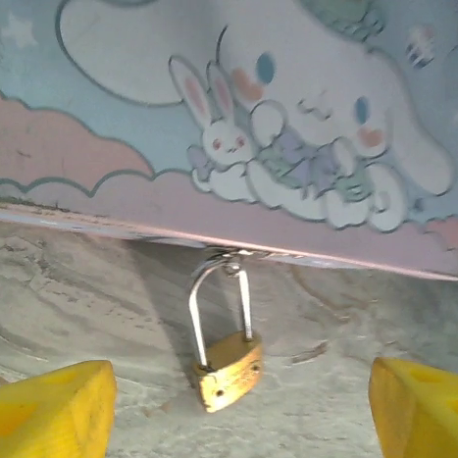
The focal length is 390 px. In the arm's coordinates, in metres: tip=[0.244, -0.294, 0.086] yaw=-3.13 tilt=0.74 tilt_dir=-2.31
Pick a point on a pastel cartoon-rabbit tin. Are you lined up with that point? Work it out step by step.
Pastel cartoon-rabbit tin: at (260, 117)
Spot straight below the gripper: (146, 335)
Gap right in the picture ≈ 0.005 m
Gap up in the picture ≈ 0.065 m
Picture right, in the arm's axes = (cos(yaw), sin(yaw)) = (cos(-3.13), sin(-3.13)) = (-1.000, -0.012)
Picture up, in the arm's axes = (-sin(yaw), cos(yaw)) = (0.012, -1.000)
Move = gap right × picture right + gap up × picture up = 0.005 × (-1.000, -0.012) + 0.065 × (0.012, -1.000) = (-0.004, -0.065) m
Target = tip + move = (0.244, -0.294) + (-0.004, -0.065) = (0.240, -0.359) m
Distance to move = √((-0.004)² + (-0.065)²) = 0.065 m
Lined up (within 0.02 m)? 0.065 ≥ 0.02, so no
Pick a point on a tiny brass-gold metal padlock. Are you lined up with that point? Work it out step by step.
Tiny brass-gold metal padlock: at (228, 367)
Spot straight below the gripper: (146, 335)
Gap right in the picture ≈ 0.025 m
Gap up in the picture ≈ -0.011 m
Picture right, in the arm's axes = (cos(yaw), sin(yaw)) = (cos(-3.13), sin(-3.13)) = (-1.000, -0.012)
Picture up, in the arm's axes = (-sin(yaw), cos(yaw)) = (0.012, -1.000)
Move = gap right × picture right + gap up × picture up = 0.025 × (-1.000, -0.012) + (-0.011) × (0.012, -1.000) = (-0.025, 0.011) m
Target = tip + move = (0.244, -0.294) + (-0.025, 0.011) = (0.219, -0.283) m
Distance to move = √((-0.025)² + 0.011²) = 0.027 m
Lined up (within 0.02 m)? 0.027 ≥ 0.02, so no
